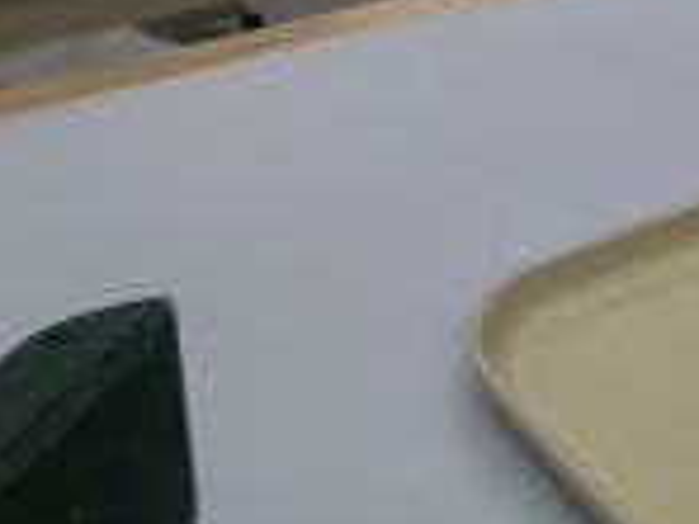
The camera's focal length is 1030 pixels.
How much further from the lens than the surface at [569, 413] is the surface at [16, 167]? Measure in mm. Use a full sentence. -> Seen from the camera, the surface at [16, 167] lies further off than the surface at [569, 413] by about 160 mm.
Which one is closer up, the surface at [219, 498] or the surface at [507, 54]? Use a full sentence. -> For the surface at [219, 498] versus the surface at [507, 54], closer to the camera is the surface at [219, 498].
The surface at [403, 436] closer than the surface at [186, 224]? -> Yes
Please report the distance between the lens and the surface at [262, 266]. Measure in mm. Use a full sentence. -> The camera is separated from the surface at [262, 266] by 304 mm.
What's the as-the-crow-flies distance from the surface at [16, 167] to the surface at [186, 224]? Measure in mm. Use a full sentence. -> The straight-line distance between the surface at [16, 167] and the surface at [186, 224] is 88 mm.
